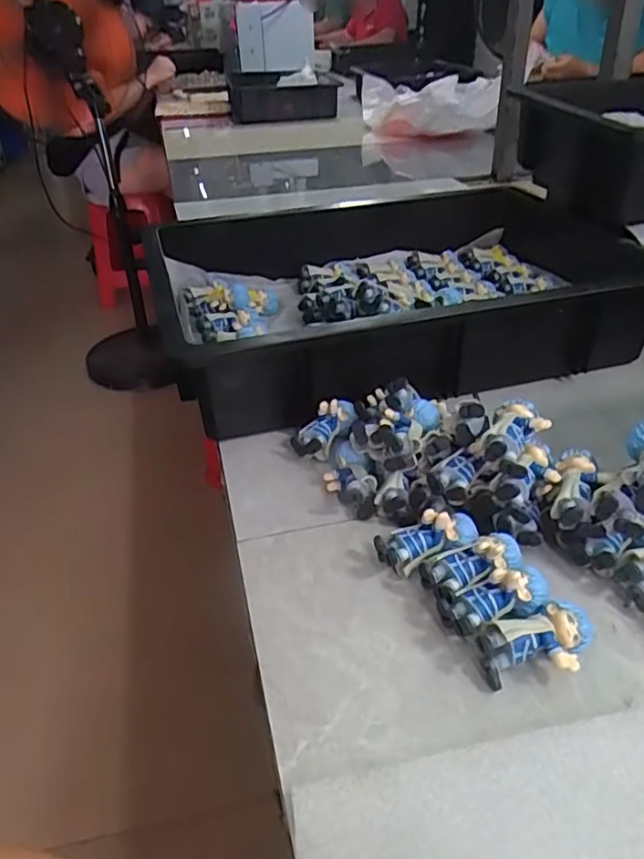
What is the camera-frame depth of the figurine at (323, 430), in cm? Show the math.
Opposite edges: (348, 401), (301, 457)
Physical size parallel to the image plane ≈ 5.7 cm
Size in pixels = √((348 - 301)² + (457 - 401)²) = 73 px
Focal length ≈ 620 px
Distance from the camera = focal length × physical size / size in pixels = 620 × 5.7 / 73 = 48.4 cm
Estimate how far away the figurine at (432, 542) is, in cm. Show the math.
Opposite edges: (382, 561), (469, 517)
Physical size parallel to the image plane ≈ 6.1 cm
Size in pixels = √((469 - 382)² + (561 - 517)²) = 97 px
Distance from the camera = focal length × physical size / size in pixels = 620 × 6.1 / 97 = 39.0 cm
